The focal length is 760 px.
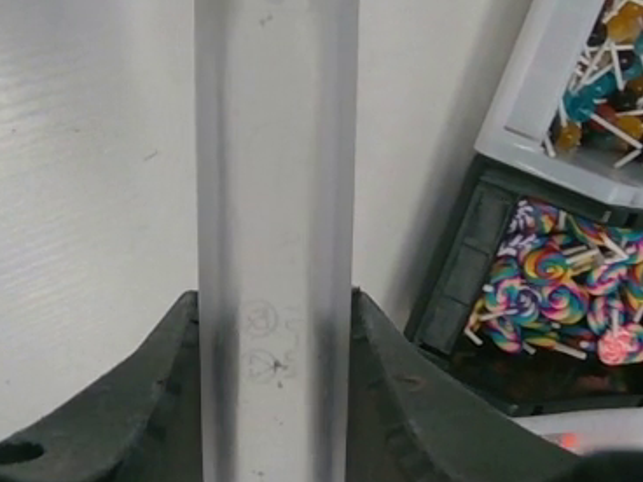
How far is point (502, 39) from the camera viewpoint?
1.268 feet

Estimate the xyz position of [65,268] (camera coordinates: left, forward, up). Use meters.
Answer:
(0.113, 0.327, -0.012)

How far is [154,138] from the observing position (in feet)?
1.051

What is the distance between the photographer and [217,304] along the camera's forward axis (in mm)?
123

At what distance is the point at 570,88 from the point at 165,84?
0.211 m

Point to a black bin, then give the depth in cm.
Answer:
(451, 313), 39.6 cm

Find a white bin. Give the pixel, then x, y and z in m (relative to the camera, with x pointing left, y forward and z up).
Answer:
[605, 168], at (-0.138, 0.375, 0.036)

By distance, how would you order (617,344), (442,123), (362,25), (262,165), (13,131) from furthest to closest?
1. (617,344)
2. (442,123)
3. (362,25)
4. (13,131)
5. (262,165)

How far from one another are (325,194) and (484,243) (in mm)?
274

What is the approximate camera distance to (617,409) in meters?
0.440

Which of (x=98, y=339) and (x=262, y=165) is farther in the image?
(x=98, y=339)

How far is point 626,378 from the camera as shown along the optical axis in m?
0.459

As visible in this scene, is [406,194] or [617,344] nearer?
[406,194]

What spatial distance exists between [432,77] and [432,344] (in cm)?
13.9

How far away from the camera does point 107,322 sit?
0.349 meters

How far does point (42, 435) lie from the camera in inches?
3.08

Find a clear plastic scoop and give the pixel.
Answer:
[276,177]

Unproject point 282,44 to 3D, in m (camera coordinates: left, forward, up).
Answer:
(0.006, 0.111, 0.029)

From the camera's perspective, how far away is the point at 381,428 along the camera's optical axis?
8.5 centimetres
